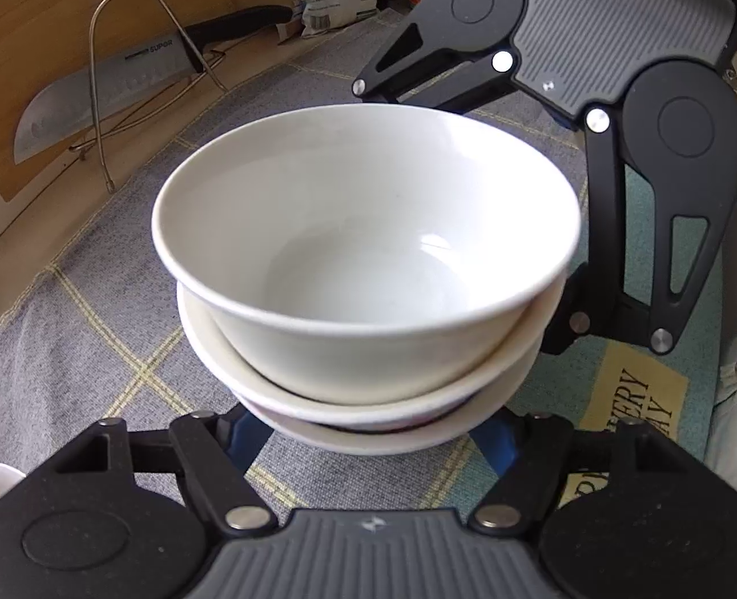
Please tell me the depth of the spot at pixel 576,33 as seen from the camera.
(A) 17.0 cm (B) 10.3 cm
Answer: B
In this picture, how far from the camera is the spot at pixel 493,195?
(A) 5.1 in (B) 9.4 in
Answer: A
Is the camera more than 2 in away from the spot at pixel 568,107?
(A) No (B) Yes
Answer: B
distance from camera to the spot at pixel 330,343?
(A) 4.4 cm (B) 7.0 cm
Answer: B
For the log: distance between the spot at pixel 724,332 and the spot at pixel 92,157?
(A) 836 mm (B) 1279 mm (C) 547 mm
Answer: C
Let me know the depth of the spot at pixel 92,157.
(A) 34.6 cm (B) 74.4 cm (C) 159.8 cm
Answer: A
